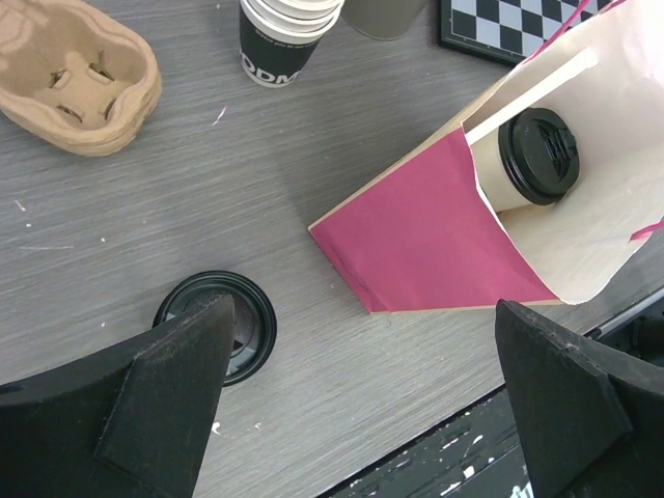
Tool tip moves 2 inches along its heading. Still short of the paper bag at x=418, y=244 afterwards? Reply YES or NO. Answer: YES
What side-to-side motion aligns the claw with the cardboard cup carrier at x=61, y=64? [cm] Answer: That's 25.3 centimeters left.
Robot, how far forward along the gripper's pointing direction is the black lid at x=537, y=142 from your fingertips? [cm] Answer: 23.6 centimeters more.
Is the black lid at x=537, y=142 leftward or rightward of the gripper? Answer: The black lid at x=537, y=142? right.
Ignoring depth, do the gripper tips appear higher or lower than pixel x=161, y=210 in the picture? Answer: In the picture, the gripper tips appear lower than pixel x=161, y=210.
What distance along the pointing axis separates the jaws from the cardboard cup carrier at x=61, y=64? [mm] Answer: 271 millimeters forward.
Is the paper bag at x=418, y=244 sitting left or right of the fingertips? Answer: Right, that's it.
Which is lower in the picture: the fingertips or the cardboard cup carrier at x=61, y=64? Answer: In the picture, the fingertips appear lower than the cardboard cup carrier at x=61, y=64.
